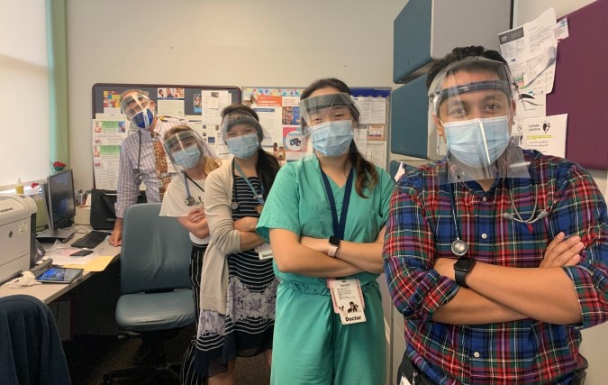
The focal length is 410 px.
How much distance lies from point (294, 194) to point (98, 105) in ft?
9.76

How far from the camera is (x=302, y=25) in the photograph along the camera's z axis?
365cm

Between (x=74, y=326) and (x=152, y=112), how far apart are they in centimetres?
180

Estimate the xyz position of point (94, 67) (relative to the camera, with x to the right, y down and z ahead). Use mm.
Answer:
(-1857, -1108, 3627)

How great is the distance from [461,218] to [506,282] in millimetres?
173

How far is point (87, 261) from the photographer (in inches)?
99.3

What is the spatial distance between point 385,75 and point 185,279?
2448mm

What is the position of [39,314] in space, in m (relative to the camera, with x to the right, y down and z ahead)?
(-0.78, 0.36, 1.21)

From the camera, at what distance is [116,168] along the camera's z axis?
368 cm

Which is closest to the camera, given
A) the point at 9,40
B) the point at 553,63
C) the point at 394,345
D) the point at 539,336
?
the point at 539,336

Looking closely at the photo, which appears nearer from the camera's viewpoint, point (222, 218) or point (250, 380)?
point (222, 218)

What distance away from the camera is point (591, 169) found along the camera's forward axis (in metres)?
1.25

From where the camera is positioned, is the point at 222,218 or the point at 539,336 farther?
the point at 222,218

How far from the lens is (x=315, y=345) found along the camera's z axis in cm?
129

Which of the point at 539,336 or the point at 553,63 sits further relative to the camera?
the point at 553,63

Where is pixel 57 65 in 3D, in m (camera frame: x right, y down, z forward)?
(-2.15, -1.11, 3.57)

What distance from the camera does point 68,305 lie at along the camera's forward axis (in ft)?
10.1

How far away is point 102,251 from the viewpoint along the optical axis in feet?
9.05

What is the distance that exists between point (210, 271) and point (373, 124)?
2403mm

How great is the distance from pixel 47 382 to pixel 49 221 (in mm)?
1974

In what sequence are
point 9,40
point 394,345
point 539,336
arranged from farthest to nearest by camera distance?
1. point 9,40
2. point 394,345
3. point 539,336

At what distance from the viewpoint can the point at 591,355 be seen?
1.26 meters

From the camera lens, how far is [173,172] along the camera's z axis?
3055 mm
